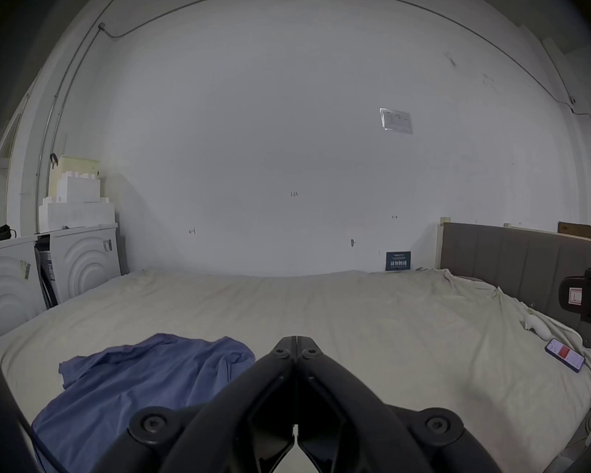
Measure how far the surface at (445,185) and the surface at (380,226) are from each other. 58.1 cm
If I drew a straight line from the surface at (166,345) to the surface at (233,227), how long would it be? 83.5 cm
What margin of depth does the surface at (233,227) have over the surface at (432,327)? 69.4 cm
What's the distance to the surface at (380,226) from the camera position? 116.9 cm
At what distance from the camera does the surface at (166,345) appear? 41.6 cm
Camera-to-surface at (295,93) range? 109.7 cm
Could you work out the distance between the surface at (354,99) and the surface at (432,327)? 128.5 cm
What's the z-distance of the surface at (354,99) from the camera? 109.2 cm
